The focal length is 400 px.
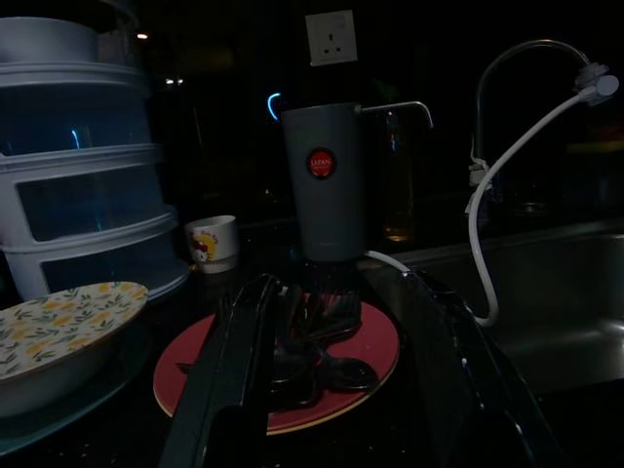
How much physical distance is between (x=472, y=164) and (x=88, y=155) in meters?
0.63

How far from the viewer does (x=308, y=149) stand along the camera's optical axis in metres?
0.58

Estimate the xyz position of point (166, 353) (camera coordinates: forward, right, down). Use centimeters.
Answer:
(36.6, -13.7, 11.3)

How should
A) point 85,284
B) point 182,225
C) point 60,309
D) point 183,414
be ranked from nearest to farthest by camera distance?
point 183,414 → point 60,309 → point 85,284 → point 182,225

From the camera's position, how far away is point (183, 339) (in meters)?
0.39

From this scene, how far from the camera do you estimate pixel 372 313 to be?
403 mm

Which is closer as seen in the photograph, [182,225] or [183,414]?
[183,414]

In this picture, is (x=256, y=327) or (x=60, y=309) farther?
(x=60, y=309)

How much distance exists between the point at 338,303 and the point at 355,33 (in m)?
0.49

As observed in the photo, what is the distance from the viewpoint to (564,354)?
679 mm

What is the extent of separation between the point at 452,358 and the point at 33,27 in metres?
0.62

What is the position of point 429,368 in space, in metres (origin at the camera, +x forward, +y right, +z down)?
(0.084, 0.024, 0.029)

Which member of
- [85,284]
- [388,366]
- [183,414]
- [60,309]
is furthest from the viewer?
[85,284]

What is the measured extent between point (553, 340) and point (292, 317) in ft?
1.78

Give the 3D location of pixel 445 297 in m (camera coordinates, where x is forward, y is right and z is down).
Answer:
(0.088, 0.029, 0.015)

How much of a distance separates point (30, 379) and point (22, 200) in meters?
0.28

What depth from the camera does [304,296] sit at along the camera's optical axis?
18.41 inches

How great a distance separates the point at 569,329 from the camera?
2.345 feet

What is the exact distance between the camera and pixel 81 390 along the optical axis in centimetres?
35.1

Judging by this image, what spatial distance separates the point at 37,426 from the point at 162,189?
0.43m

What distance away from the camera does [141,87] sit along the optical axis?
56.7 cm

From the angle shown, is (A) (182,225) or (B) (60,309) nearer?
(B) (60,309)

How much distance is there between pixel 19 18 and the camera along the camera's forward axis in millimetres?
481
